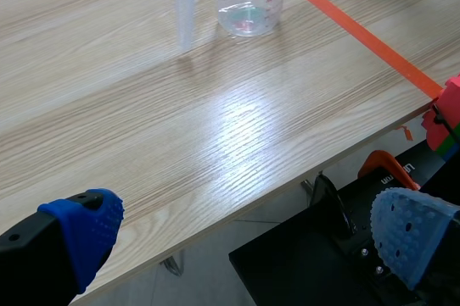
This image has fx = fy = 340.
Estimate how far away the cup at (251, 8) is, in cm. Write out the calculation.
Real size ≈ 7.1 cm
Edges: (217, 8), (281, 8)
Apparent size = 281 - 217 = 64 px
Depth = focal length * real size / apparent size = 340 * 7.1 / 64 = 37.7 cm
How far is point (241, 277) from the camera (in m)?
0.495
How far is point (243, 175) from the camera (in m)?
0.298
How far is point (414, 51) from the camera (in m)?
0.361
